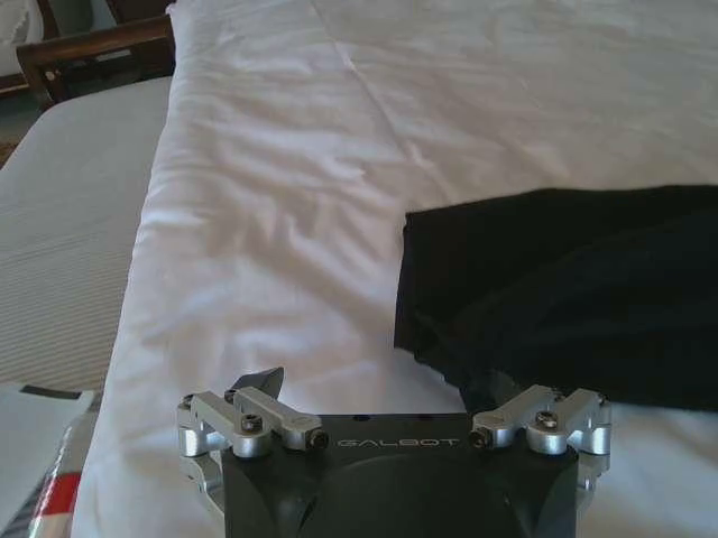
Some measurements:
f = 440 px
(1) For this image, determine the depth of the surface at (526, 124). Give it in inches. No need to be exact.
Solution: About 19 inches
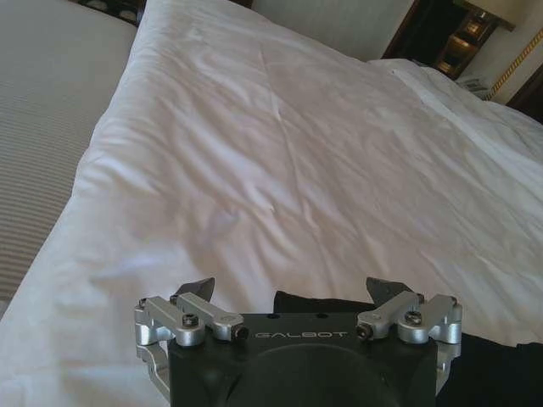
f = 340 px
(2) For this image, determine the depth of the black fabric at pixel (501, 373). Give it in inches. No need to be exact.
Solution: About 16 inches
